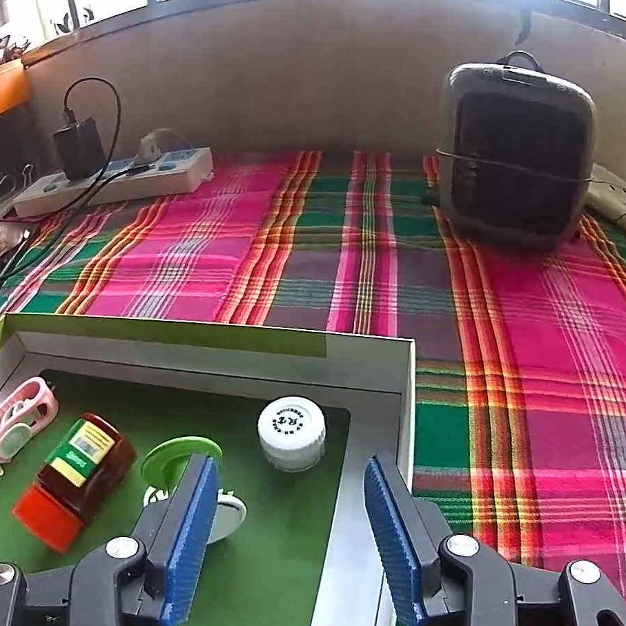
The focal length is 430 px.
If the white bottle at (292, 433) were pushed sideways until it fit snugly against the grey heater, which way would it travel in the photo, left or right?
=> right
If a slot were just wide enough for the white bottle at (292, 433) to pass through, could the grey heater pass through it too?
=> no
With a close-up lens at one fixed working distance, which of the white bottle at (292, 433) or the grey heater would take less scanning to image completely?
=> the white bottle
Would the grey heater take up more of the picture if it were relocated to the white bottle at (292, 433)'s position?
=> yes
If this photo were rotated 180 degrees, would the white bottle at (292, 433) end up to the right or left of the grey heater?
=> right
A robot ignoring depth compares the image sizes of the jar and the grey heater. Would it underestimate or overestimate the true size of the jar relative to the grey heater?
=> overestimate
